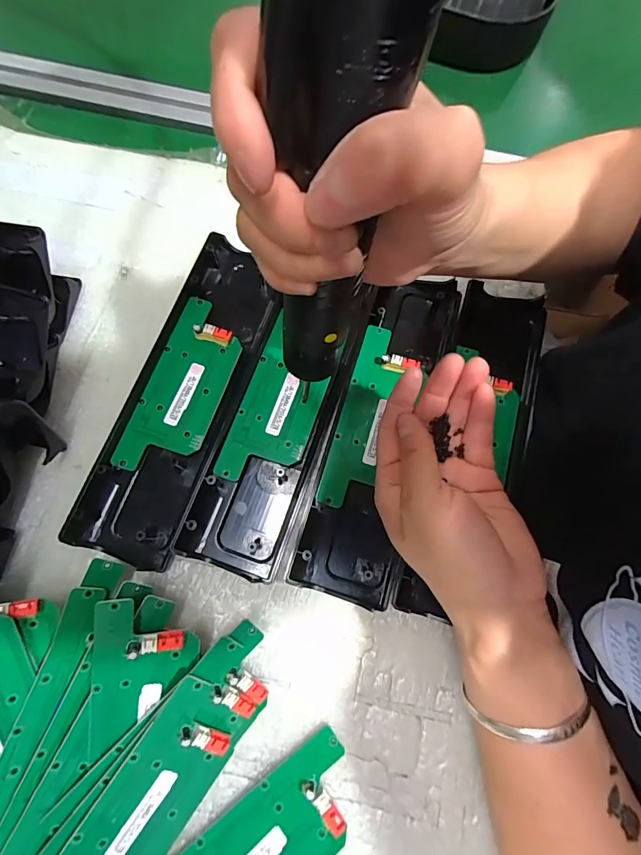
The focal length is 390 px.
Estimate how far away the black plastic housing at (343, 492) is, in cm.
28.5
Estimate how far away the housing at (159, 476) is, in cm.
28.4
